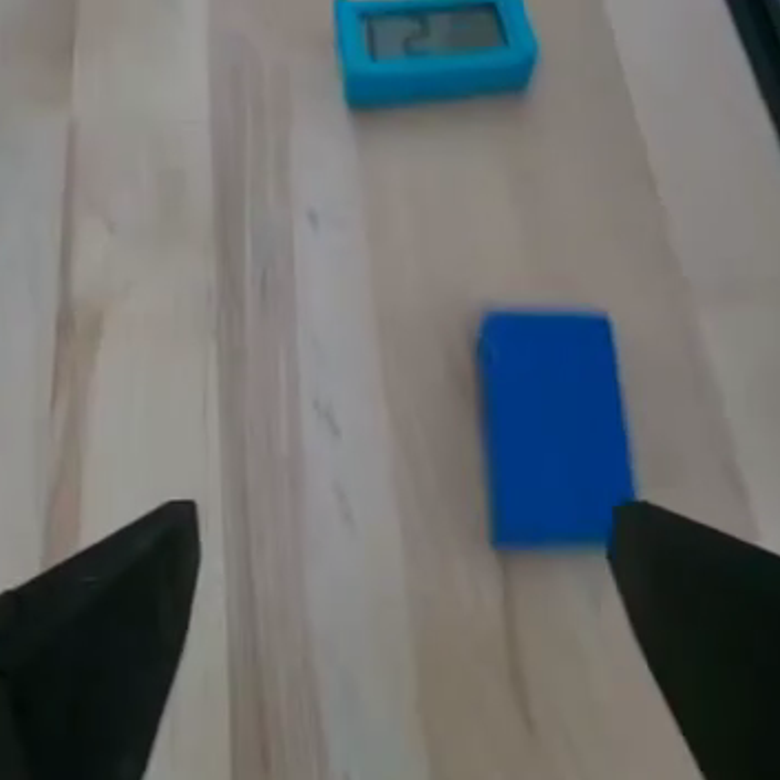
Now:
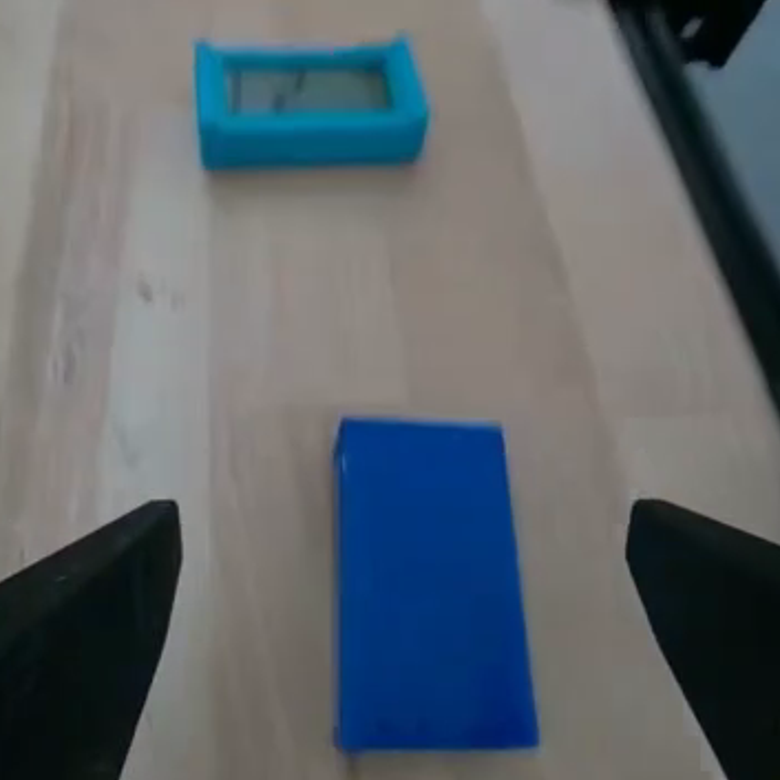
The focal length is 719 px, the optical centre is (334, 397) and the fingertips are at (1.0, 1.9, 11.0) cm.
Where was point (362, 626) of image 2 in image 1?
[507, 461]
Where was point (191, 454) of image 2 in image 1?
[363, 345]
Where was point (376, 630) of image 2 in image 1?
[518, 464]
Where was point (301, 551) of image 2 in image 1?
[453, 411]
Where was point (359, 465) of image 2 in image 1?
[497, 351]
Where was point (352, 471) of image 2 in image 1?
[492, 356]
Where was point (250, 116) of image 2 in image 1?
[385, 61]
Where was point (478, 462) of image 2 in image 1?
[588, 347]
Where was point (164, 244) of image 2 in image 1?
[324, 178]
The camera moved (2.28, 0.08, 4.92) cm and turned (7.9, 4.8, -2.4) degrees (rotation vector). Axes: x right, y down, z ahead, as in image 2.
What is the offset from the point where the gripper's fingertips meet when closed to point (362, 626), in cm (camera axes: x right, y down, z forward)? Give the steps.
In image 1: (507, 461)
Lens distortion: small
Corrected for the turn = (507, 461) rotated by (-7.9, -4.8, 2.4) degrees = (443, 567)
Parallax in x = 443 - 362 = 81 px
Pixels from centre = 443 - 334 = 109 px
Depth = (focal length * move right - pixels from centre * move ahead) / parallax = (719 * 2.28 - 109 * 4.92) / 81 = (1639.32 - 536.28) / 81 = 1103.04 / 81 = 13.6 cm
Right of the camera = (x - centre x) * depth / focal length = (362 - 334) * 13.6 / 719 = 0.5 cm
Down from the camera = (y - centre y) * depth / focal length = (626 - 397) * 13.6 / 719 = 4.3 cm
Offset = (right, down, depth) - fingertips = (0.5, 4.3, 13.6) - (1.0, 1.9, 11.0) = (-0.5, 2.4, 2.6) cm
Between the fingers? no
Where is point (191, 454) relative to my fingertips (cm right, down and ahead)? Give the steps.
In image 1: (363, 345)
Lens distortion: small
Corrected for the turn = (363, 345) rotated by (-7.9, -4.8, 2.4) degrees = (303, 444)
Parallax in x = 303 - 191 = 112 px
Pixels from centre = 303 - 334 = -31 px
Depth = (focal length * move right - pixels from centre * move ahead) / parallax = (719 * 2.28 - (-31) * 4.92) / 112 = (1639.32 - (-152.52)) / 112 = 1791.84 / 112 = 16.0 cm
Right of the camera = (x - centre x) * depth / focal length = (191 - 334) * 16.0 / 719 = -3.2 cm
Down from the camera = (y - centre y) * depth / focal length = (454 - 397) * 16.0 / 719 = 1.3 cm
Offset = (right, down, depth) - fingertips = (-3.2, 1.3, 16.0) - (1.0, 1.9, 11.0) = (-4.2, -0.6, 5.0) cm
Between the fingers? no
